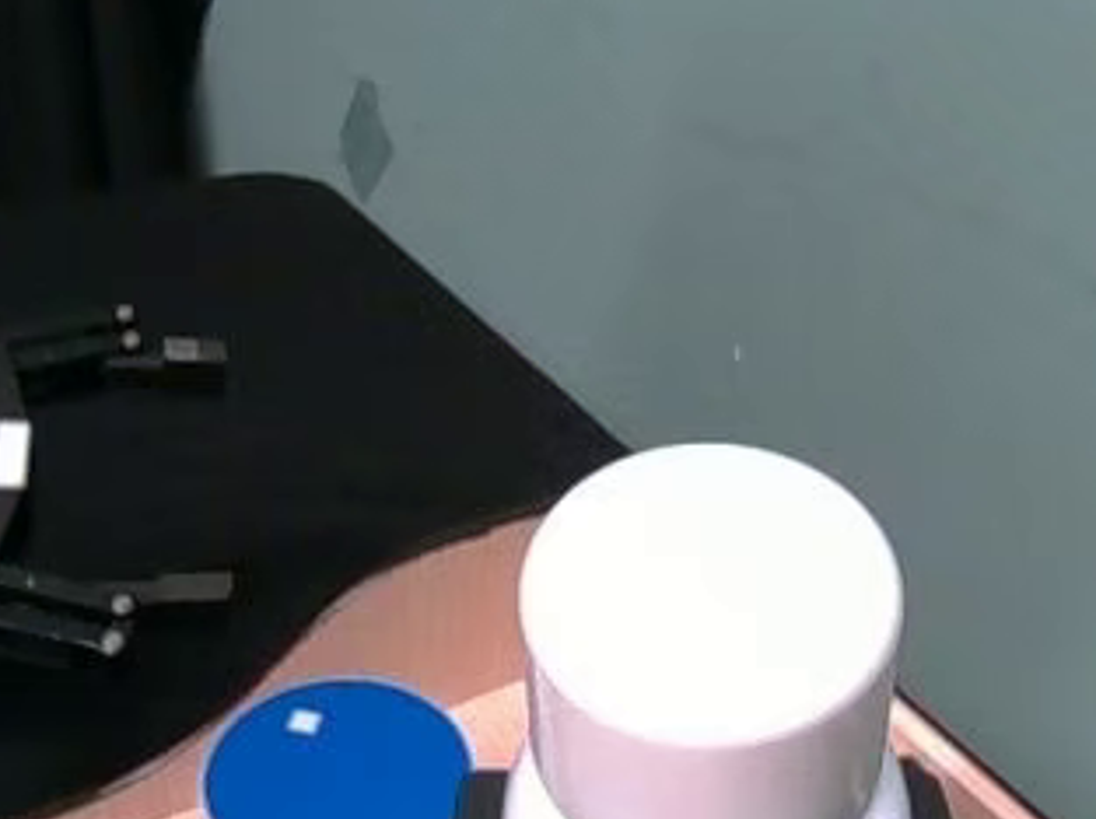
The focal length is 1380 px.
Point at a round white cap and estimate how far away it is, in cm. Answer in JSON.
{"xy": [649, 701], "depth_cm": 11.4}
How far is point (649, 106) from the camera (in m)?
0.57
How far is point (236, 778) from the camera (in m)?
0.27
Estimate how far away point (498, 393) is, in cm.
66.5
